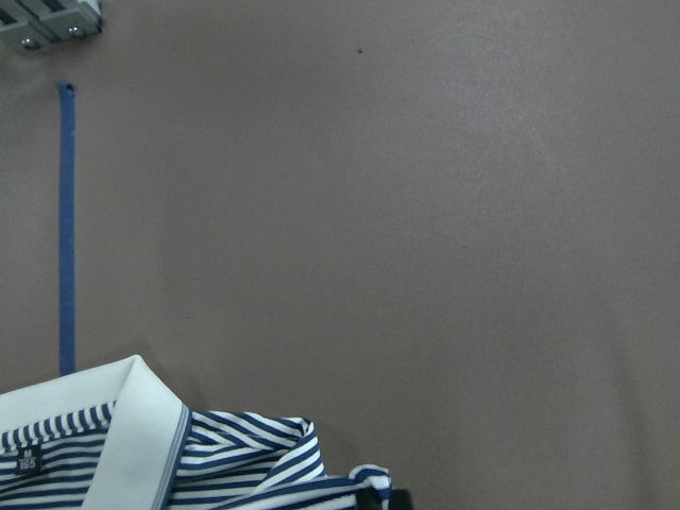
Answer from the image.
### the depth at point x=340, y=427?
24.3 cm

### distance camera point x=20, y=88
31.5 cm

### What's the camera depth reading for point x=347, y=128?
27.5 cm

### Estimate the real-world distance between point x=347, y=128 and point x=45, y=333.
20.6 cm

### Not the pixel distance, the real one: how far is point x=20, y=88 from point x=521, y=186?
31.3 cm

